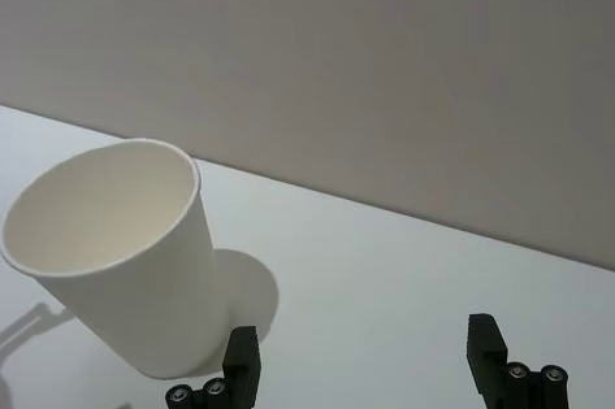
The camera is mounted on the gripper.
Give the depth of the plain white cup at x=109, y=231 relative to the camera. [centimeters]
The camera is 27.6 centimeters from the plain white cup at x=109, y=231.

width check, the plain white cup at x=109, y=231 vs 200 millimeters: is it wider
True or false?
False

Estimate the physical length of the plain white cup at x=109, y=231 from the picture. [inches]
around 4.9 inches

